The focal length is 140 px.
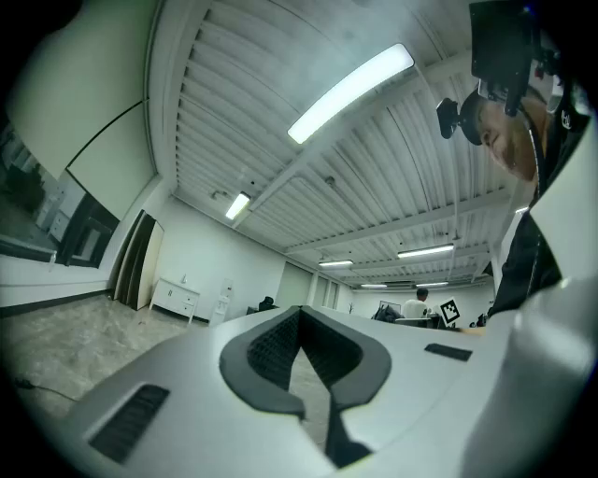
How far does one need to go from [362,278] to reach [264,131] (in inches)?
242.43

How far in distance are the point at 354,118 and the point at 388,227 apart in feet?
6.823

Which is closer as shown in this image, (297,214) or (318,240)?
(297,214)

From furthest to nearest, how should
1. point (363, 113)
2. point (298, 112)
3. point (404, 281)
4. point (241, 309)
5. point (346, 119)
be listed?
point (404, 281), point (241, 309), point (298, 112), point (346, 119), point (363, 113)

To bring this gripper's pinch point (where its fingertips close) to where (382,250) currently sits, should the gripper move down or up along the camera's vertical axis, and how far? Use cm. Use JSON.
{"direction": "down", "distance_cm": 28.6}

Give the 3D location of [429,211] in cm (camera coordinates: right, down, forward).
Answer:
(225.5, -47.1, 193.2)

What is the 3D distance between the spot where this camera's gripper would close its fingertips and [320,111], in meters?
1.403

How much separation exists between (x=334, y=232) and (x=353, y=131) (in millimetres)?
2320

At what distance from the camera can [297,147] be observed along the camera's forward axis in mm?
1649

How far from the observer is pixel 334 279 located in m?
5.985

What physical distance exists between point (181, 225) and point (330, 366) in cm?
455.9

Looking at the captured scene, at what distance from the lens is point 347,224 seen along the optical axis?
9.661 ft

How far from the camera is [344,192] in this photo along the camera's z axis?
2186 millimetres

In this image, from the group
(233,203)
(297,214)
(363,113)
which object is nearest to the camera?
(363,113)

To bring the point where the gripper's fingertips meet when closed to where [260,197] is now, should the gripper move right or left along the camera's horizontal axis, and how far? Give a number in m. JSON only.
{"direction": "left", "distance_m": 0.704}

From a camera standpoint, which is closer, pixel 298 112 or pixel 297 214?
pixel 298 112

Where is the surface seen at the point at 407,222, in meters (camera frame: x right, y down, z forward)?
(1.966, -0.288, 2.201)

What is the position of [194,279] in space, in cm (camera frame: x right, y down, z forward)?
(-278.7, 110.1, 320.6)

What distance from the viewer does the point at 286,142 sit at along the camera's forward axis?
5.312ft

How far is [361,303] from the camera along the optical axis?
6264 mm

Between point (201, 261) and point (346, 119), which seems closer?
point (346, 119)

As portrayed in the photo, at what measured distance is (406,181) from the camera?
1.651 meters

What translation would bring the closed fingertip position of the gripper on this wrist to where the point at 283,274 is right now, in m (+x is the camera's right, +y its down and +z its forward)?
(-0.601, 1.283, 5.090)

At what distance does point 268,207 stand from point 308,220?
3.091 feet

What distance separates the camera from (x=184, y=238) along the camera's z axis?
127.36 inches

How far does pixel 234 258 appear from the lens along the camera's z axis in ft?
13.352

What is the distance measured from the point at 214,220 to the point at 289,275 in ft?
10.747
